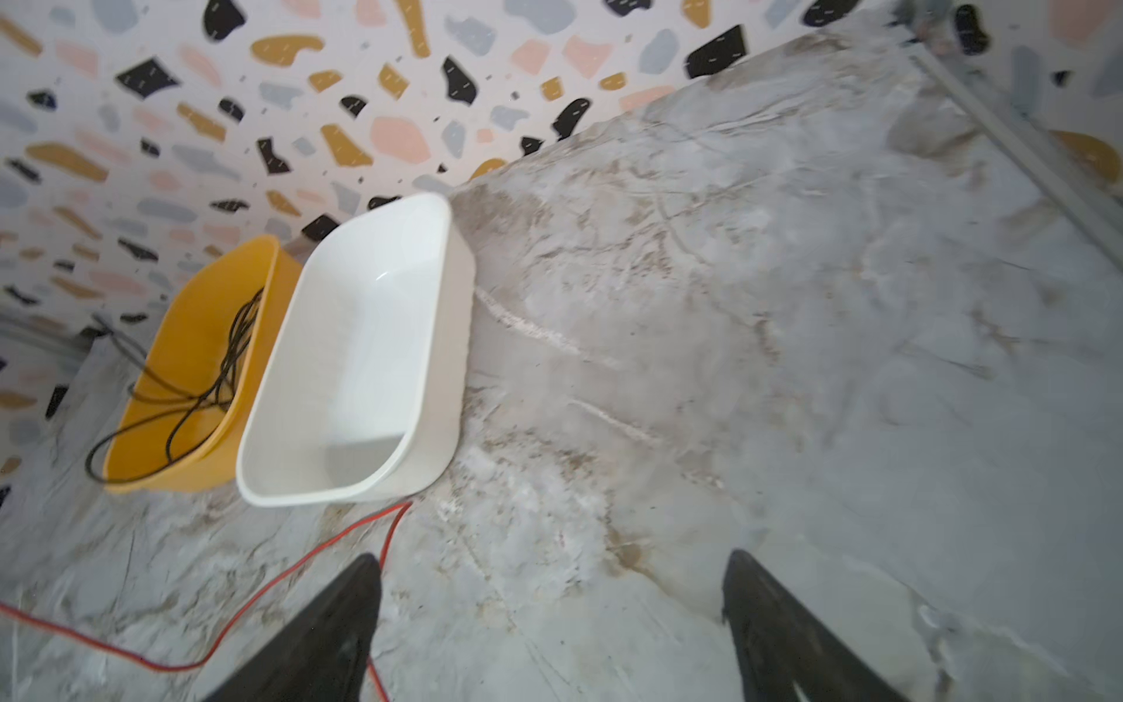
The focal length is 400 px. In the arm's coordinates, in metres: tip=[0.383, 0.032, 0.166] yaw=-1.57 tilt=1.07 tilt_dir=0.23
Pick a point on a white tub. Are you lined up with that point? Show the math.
White tub: at (457, 365)
Where the gripper would land if it went straight down: (653, 591)
Error right in the picture ~ -0.124 m
Error up in the picture ~ 0.142 m
Picture right, in the arm's axes = (cos(yaw), sin(yaw)) = (cos(-1.57), sin(-1.57)) = (0.001, -1.000)
Picture up, in the arm's axes = (-sin(yaw), cos(yaw)) = (1.000, 0.001)
Move = error right * picture right + error up * picture up = -0.124 * (0.001, -1.000) + 0.142 * (1.000, 0.001) = (0.142, 0.124) m
New position = tip + move = (0.383, 0.032) + (0.142, 0.124) = (0.525, 0.156) m
Length of the move = sqrt(0.142**2 + 0.124**2) = 0.189 m
Lined up (within 0.02 m)? 0.189 >= 0.02, so no
